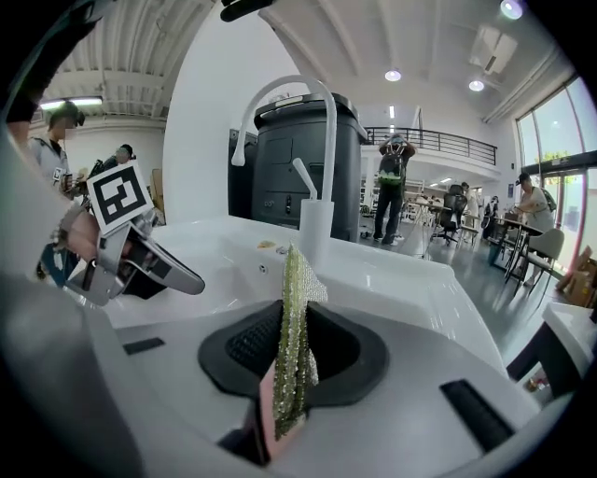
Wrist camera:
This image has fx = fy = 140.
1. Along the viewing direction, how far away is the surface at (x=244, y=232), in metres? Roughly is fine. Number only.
0.39
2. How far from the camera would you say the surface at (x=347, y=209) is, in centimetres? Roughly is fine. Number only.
57
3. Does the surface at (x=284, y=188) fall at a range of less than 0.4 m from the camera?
nope
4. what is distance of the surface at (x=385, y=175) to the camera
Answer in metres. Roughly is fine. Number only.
1.60
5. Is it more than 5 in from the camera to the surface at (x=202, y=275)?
yep
